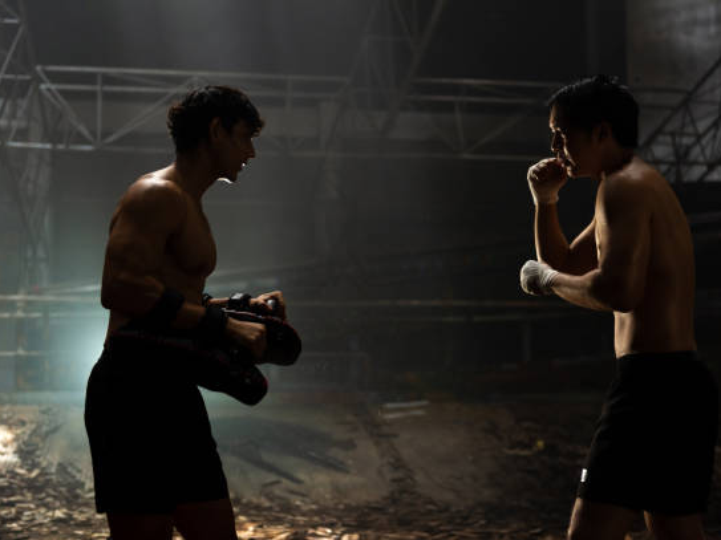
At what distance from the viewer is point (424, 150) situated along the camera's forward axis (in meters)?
13.8

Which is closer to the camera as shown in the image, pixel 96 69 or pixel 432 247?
pixel 96 69

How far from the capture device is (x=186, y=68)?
43.2ft

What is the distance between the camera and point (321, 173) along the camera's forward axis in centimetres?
1341

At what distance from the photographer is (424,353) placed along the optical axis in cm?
1299

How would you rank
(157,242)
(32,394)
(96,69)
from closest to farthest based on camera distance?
(157,242), (32,394), (96,69)

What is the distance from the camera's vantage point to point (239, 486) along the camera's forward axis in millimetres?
6894

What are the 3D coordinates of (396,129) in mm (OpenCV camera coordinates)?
(632, -2478, 13368)

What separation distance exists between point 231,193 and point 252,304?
11.4m

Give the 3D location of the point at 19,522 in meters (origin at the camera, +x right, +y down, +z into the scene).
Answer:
(-2.63, 1.94, 5.88)

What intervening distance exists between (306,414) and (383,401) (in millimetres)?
1025

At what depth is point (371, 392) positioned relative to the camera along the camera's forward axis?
31.3 ft

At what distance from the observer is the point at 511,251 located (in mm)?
12258

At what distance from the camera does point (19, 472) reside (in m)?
7.10

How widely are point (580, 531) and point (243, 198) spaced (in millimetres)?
12143

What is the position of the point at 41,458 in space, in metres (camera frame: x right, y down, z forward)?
(-3.12, 1.85, 7.48)

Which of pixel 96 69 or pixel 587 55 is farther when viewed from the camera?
pixel 587 55

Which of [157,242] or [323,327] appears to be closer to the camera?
[157,242]

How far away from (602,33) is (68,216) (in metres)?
10.4

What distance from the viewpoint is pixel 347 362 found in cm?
1025

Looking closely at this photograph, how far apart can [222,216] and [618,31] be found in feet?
26.8

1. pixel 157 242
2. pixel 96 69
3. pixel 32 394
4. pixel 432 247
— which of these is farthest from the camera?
pixel 432 247

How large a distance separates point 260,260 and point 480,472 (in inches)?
305
